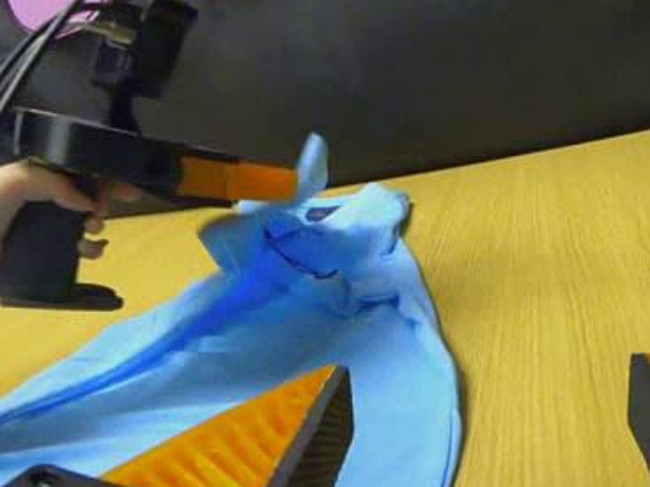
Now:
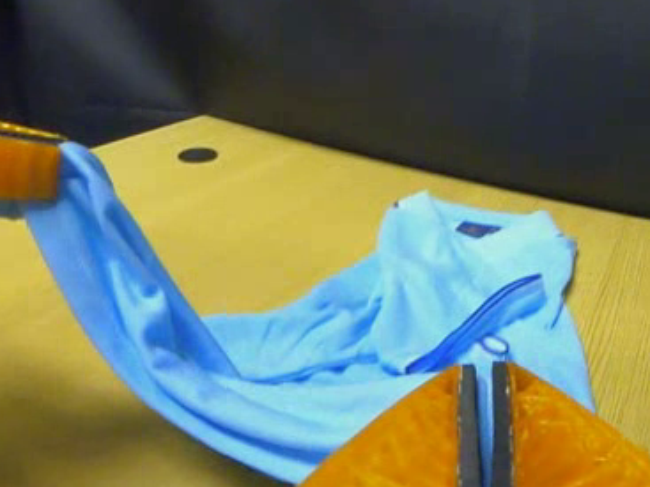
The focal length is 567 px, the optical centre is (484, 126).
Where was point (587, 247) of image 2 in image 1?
[421, 199]
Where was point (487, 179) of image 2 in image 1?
[331, 179]
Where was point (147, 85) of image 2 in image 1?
hidden
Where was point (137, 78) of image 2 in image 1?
hidden
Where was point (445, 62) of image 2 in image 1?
[254, 91]
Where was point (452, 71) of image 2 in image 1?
[263, 97]
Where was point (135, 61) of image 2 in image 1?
hidden
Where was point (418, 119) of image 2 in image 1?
[254, 148]
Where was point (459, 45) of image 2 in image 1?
[259, 72]
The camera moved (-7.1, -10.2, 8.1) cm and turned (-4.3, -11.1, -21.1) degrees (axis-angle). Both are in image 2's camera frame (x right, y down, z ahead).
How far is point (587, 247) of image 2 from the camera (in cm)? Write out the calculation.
Same point in image 1: (421, 199)
Lens distortion: too large to triangulate
Depth by eye ≈ 53.9 cm
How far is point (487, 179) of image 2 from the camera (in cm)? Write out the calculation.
Same point in image 1: (331, 179)
Lens distortion: too large to triangulate
Depth by eye ≈ 69.5 cm
